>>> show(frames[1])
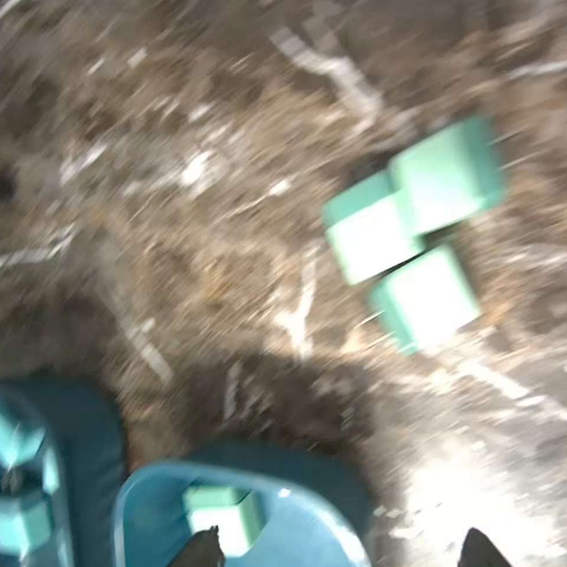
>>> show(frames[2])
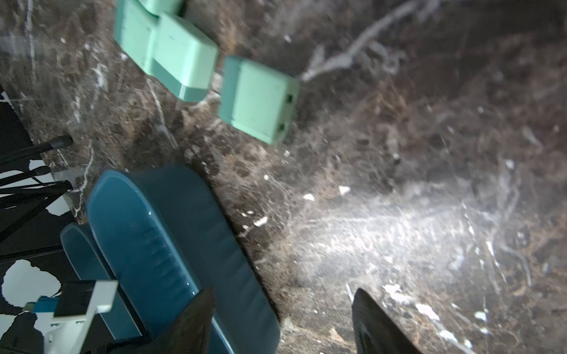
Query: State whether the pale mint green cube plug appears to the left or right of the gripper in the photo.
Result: left
